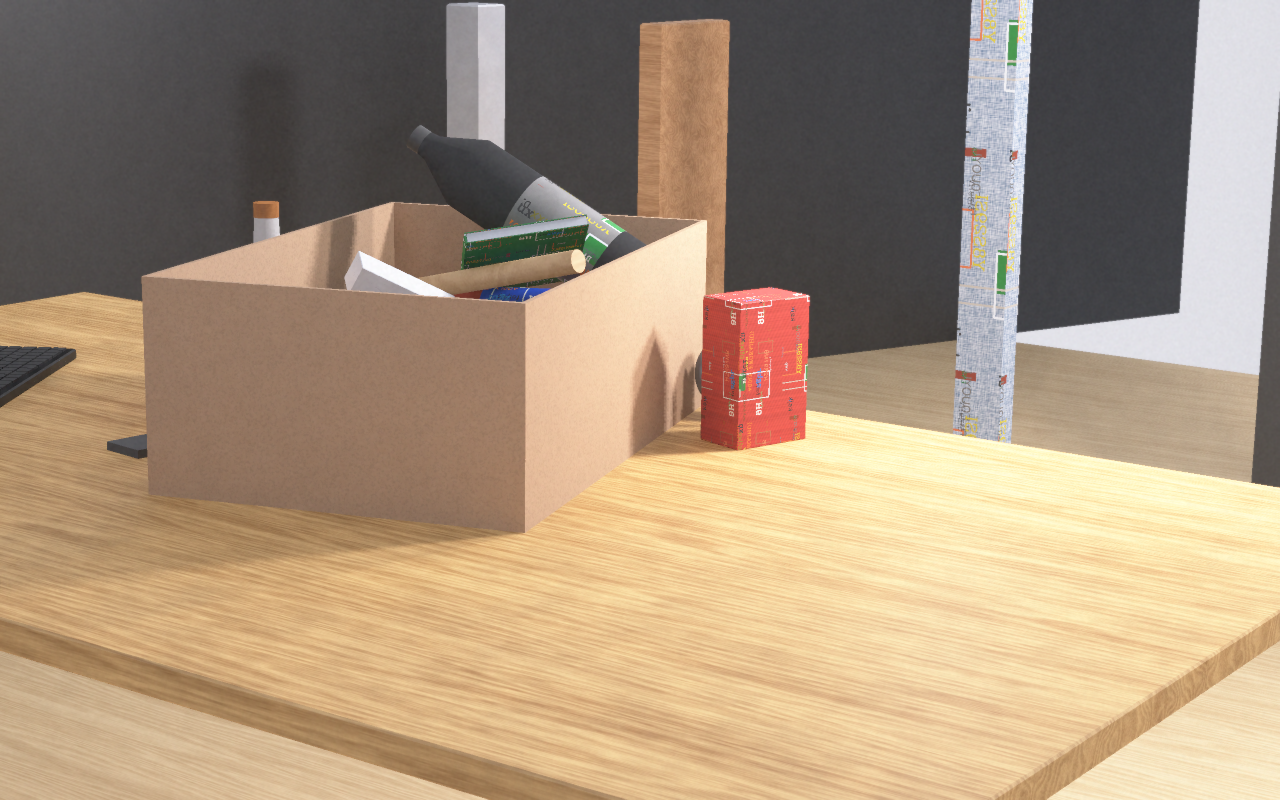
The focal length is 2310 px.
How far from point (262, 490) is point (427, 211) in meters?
0.631

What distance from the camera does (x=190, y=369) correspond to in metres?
2.255

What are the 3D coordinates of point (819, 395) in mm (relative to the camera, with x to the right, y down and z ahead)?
(496, -12, 6378)

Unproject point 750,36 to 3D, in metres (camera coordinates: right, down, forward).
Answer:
(0.314, -1.032, 6.550)

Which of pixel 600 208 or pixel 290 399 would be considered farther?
pixel 600 208

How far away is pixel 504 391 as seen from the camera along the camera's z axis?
2157 mm

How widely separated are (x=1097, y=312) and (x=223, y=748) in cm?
445.9

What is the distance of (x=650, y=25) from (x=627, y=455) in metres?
2.430

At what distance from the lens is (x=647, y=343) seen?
8.219ft

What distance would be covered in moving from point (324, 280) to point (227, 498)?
17.06 inches

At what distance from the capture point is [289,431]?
2235 millimetres

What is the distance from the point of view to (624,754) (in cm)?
162.4

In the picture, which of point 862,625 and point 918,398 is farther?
point 918,398

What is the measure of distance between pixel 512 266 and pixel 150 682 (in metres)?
0.776

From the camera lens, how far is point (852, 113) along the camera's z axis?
22.323 ft

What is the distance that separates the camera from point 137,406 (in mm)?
2685

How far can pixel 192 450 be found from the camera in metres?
2.273

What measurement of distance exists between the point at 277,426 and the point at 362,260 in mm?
235

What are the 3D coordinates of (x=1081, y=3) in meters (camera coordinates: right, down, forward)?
(1.382, -1.241, 7.222)

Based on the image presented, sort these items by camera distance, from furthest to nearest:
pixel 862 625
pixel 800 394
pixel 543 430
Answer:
pixel 800 394
pixel 543 430
pixel 862 625

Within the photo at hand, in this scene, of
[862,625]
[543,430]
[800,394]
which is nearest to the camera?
[862,625]

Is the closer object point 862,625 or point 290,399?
point 862,625

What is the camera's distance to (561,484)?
2269 millimetres
